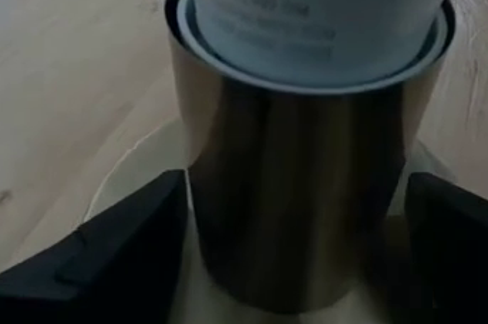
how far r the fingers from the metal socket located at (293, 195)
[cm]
approximately 2.7 centimetres
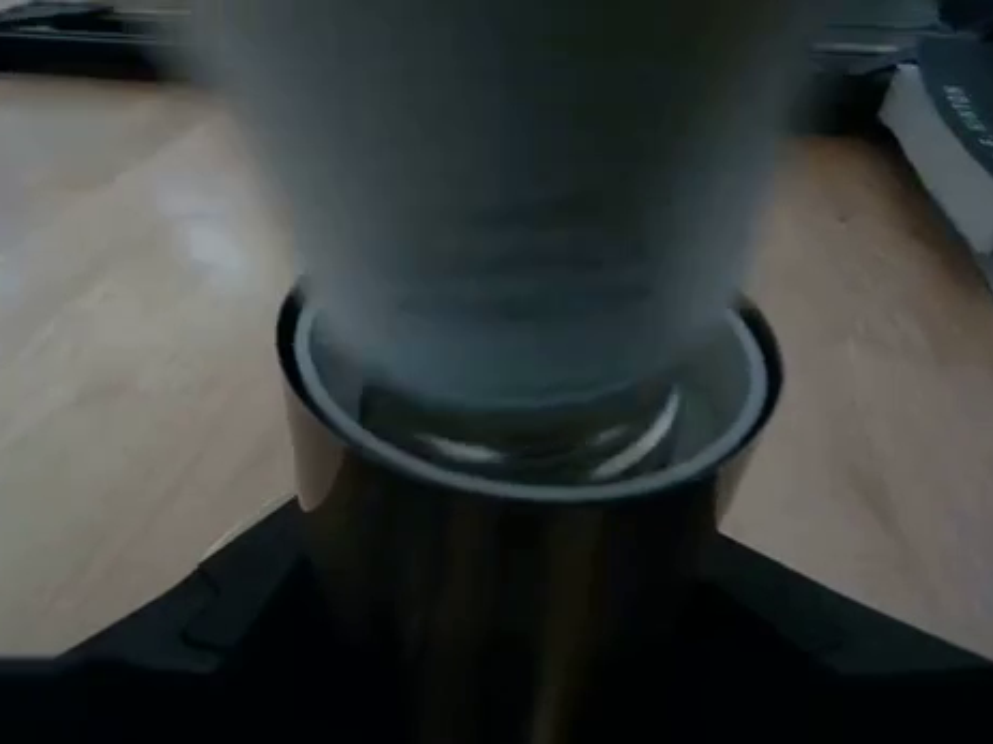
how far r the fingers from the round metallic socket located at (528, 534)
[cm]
approximately 5.3 centimetres
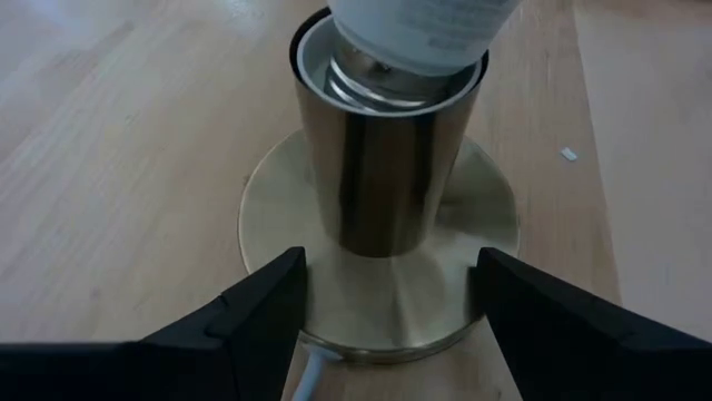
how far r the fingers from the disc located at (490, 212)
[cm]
approximately 4.6 centimetres
